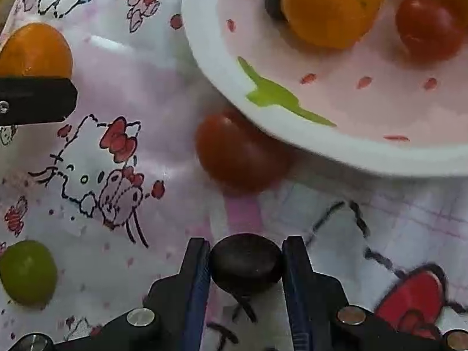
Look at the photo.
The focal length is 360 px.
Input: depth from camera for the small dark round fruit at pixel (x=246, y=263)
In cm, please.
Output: 11.4
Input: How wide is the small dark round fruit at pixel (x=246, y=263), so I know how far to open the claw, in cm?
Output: 2.4
